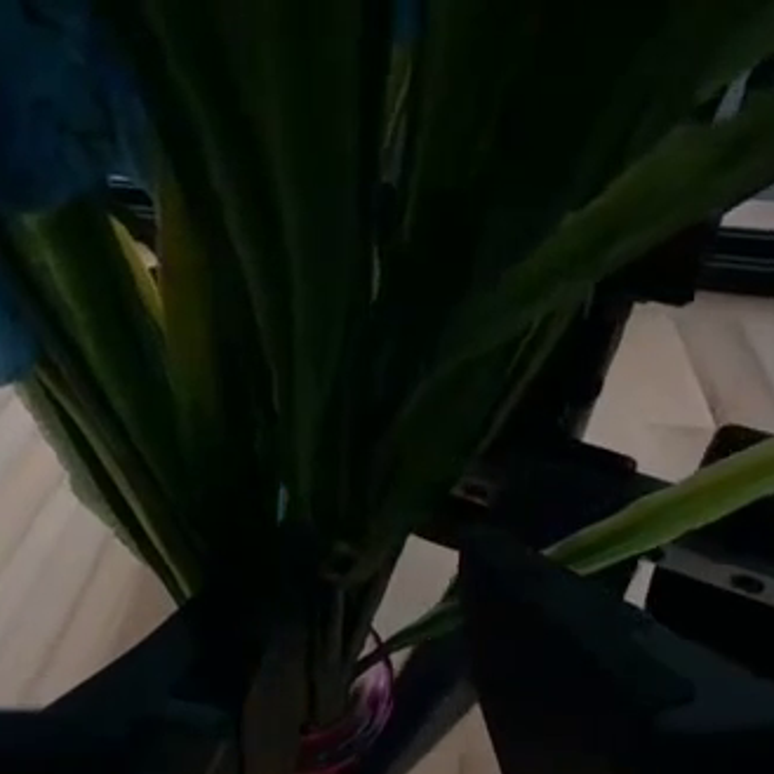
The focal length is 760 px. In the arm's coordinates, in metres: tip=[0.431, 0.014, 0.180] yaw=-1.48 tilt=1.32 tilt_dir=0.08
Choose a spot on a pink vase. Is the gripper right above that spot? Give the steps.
Pink vase: at (335, 742)
Going straight down, the gripper lands at: (392, 562)
Error right in the picture ≈ -0.007 m
Error up in the picture ≈ 0.001 m
Picture right, in the arm's axes = (cos(yaw), sin(yaw)) = (cos(-1.48), sin(-1.48)) = (0.091, -0.996)
Picture up, in the arm's axes = (-sin(yaw), cos(yaw)) = (0.996, 0.091)
Move = error right × picture right + error up × picture up = -0.007 × (0.091, -0.996) + 0.001 × (0.996, 0.091) = (0.000, 0.007) m
Goal = tip + move = (0.431, 0.014) + (0.000, 0.007) = (0.431, 0.021) m
Distance to move = √(0.000² + 0.007²) = 0.007 m
Lined up (within 0.02 m)? 0.007 < 0.02, so yes
